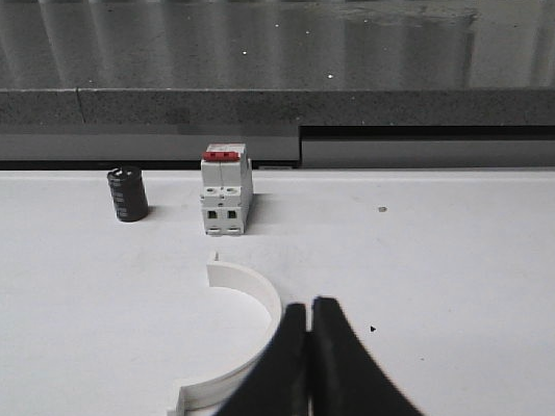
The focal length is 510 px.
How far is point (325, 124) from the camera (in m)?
0.54
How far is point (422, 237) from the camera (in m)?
0.46
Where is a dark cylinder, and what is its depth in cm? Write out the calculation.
Position in the image: (125, 181)
Edge pixels: (122, 166), (133, 220)
Span in the image = sqrt((133 - 122)**2 + (220 - 166)**2) = 55 px
Physical span ~ 5.2 cm
Depth = focal length * physical span / span in the image = 510 * 5.2 / 55 = 48.2 cm
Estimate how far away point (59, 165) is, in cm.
60.0
